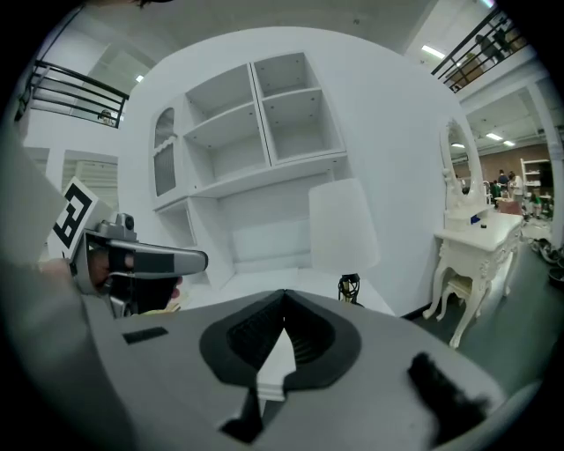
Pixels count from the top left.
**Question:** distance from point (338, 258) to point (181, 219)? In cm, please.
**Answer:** 93.5

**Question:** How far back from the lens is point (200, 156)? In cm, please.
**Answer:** 63.2

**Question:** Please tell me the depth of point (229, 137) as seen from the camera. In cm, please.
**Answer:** 65.7

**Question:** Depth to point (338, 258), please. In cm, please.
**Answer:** 23.5

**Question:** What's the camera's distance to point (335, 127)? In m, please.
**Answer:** 0.429

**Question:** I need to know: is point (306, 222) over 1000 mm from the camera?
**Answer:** No

